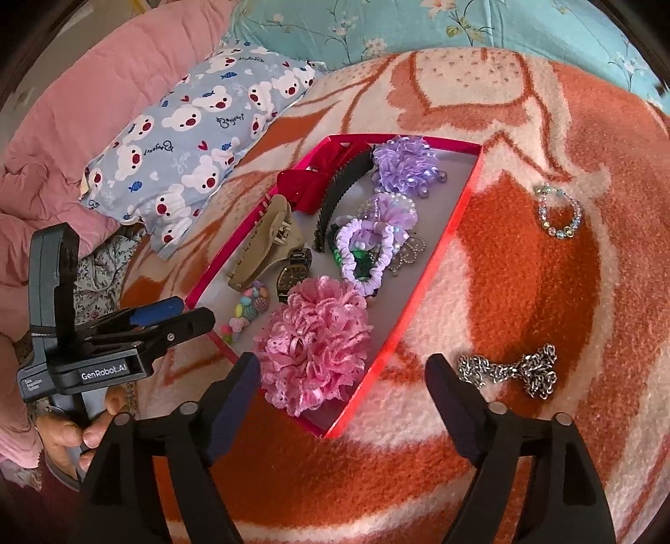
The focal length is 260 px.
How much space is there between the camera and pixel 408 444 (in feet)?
0.446

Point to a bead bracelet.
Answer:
[559,211]

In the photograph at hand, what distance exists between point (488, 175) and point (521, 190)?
1.51 inches

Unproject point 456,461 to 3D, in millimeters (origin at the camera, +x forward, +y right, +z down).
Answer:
(120, 71, 107)

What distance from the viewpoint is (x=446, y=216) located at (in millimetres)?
206

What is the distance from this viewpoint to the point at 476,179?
20.9 centimetres

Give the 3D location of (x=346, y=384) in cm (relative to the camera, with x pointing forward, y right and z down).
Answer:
(13.7, 0.3, 5.5)

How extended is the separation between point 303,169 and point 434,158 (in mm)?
169

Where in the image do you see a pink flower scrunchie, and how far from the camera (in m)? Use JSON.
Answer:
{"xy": [314, 343], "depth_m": 0.155}

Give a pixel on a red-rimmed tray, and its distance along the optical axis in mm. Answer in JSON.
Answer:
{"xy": [461, 209], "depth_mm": 189}

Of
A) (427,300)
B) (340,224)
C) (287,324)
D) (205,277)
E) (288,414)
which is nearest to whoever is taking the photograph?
(288,414)

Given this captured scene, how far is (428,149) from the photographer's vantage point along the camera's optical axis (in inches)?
8.80

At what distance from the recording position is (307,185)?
0.897 feet

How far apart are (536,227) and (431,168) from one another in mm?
116

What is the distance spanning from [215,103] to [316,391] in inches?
20.12

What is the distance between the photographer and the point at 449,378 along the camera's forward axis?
8.6cm

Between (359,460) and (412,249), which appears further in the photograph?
(412,249)

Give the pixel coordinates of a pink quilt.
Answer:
(84,92)

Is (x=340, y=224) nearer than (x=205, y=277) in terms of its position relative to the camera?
Yes

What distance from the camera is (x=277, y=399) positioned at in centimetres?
14.2

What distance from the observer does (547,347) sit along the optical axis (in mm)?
132

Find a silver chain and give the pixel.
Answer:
(511,370)
